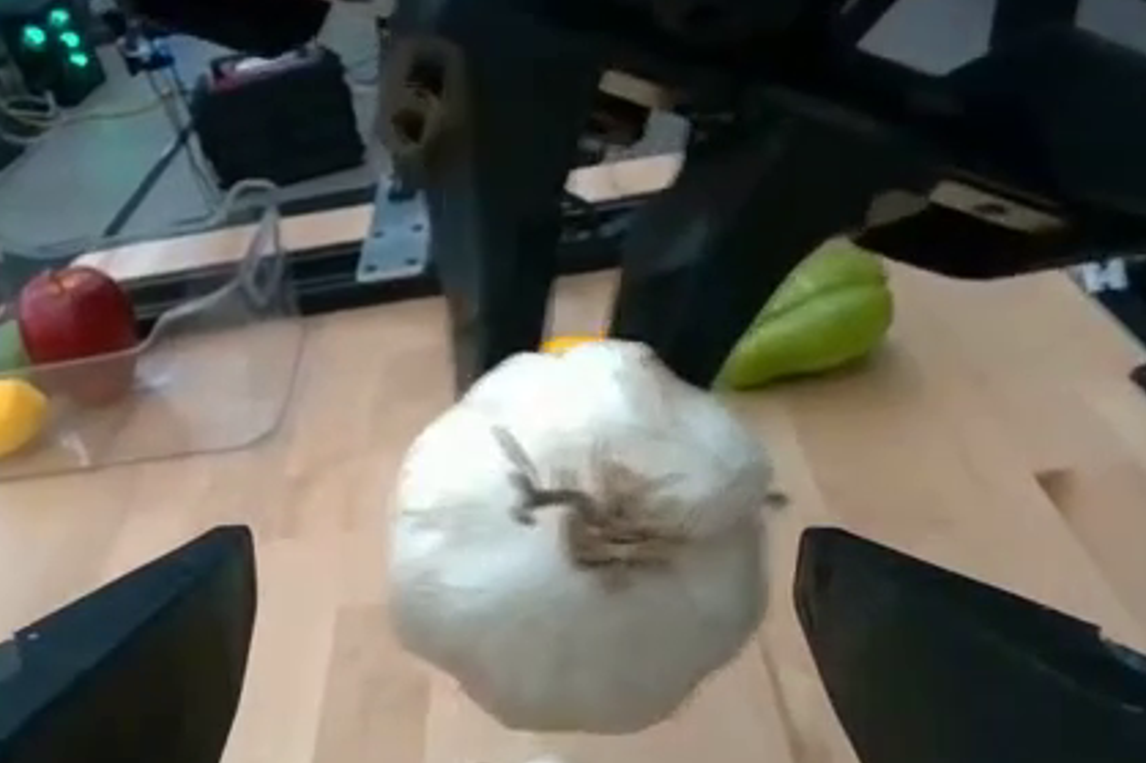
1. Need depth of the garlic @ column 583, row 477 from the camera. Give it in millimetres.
I'd estimate 95 millimetres.
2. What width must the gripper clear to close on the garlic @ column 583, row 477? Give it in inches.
It's about 1.6 inches across.
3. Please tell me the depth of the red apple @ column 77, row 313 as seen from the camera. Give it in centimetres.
Depth: 57.3 centimetres.
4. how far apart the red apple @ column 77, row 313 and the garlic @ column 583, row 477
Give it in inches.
About 21.6 inches, straight-line.
